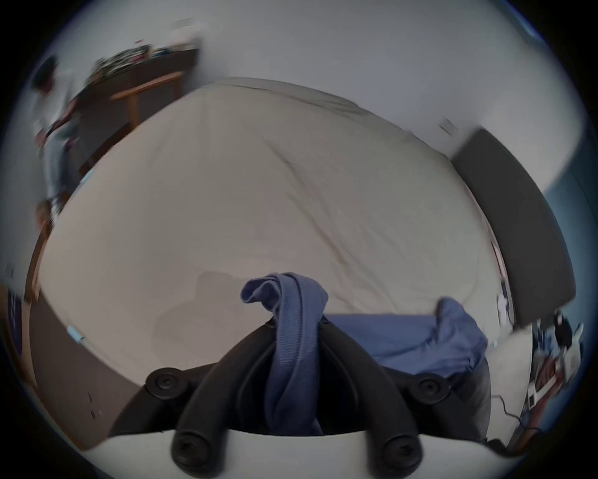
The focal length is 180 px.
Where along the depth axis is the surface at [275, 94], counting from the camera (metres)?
~0.743 metres
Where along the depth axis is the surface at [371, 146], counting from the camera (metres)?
~0.631 metres
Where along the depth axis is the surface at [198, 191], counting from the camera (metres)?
~0.316 metres
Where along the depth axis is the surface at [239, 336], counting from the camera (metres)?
~0.211 metres
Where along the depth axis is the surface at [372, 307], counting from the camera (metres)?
~0.283 metres
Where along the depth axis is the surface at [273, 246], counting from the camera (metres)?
~0.297 metres
